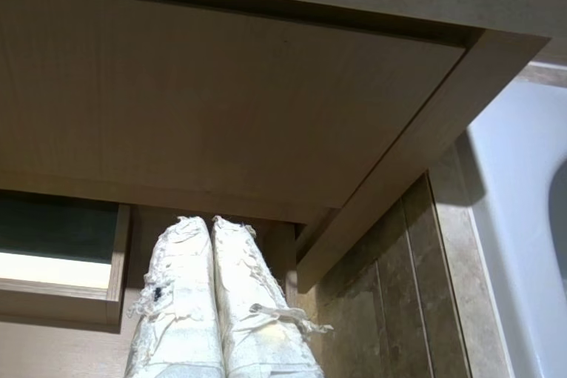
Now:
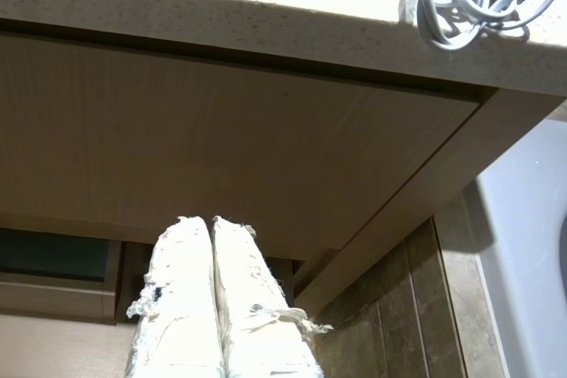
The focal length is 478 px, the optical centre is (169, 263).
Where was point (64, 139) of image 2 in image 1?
[79, 91]
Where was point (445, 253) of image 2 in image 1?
[439, 205]
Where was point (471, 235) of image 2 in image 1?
[464, 189]
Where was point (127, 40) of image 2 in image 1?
out of view
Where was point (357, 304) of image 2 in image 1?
[357, 266]
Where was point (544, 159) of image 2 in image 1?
[534, 121]
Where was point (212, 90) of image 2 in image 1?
[217, 37]
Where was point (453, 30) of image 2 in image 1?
out of view
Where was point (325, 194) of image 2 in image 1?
[324, 148]
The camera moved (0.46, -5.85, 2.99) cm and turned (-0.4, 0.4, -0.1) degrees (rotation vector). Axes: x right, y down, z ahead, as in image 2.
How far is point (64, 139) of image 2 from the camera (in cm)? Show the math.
In image 1: (79, 91)
Lens distortion: small
Corrected for the turn = (79, 91) rotated by (0.4, -0.4, 0.1) degrees = (76, 87)
Disparity in y = 87 - 139 = -52 px
Pixels from centre = 87 - 263 = -176 px
Depth = (focal length * move down - pixels from centre * move ahead) / disparity = (478 * (-5.85) - (-176) * 2.99) / (-52) = (-2796.3 - (-526.24)) / (-52) = -2270.06 / (-52) = 43.7 cm
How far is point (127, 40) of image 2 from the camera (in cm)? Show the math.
In image 1: out of view, so can't triangulate
Estimated depth ≈ 33.9 cm
